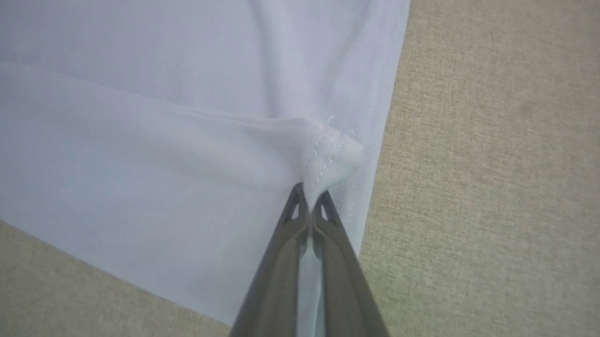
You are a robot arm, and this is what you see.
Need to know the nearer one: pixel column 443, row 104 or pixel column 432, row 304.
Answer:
Pixel column 432, row 304.
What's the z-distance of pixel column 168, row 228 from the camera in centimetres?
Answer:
12.7 centimeters.
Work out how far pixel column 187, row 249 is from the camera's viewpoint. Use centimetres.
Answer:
12.4 centimeters.
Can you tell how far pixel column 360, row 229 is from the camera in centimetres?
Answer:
11.9 centimeters.
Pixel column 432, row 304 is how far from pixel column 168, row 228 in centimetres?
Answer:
14.2 centimeters.
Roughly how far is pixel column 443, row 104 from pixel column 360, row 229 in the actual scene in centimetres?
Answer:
8.8 centimeters.
